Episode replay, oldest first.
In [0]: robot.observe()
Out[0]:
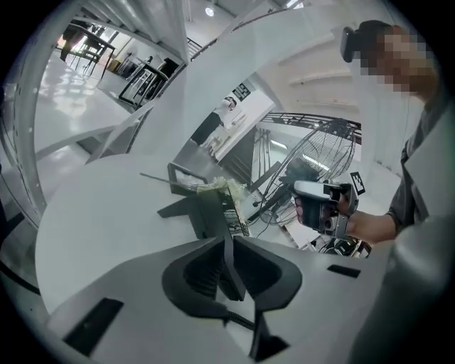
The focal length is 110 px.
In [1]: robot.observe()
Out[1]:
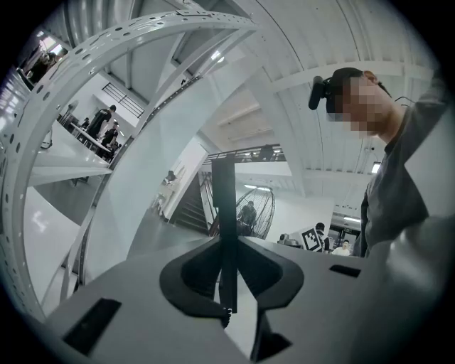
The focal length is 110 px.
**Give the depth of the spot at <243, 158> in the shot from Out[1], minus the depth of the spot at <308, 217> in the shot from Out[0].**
385 centimeters

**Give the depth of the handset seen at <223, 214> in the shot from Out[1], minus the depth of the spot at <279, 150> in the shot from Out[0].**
-352 centimeters

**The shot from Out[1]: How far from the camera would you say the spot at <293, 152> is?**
179 centimeters

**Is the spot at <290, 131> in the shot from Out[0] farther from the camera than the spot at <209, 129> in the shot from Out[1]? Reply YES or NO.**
NO

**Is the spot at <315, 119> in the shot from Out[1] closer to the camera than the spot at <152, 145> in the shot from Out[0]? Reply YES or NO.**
NO

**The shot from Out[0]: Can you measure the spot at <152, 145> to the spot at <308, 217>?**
61 centimeters

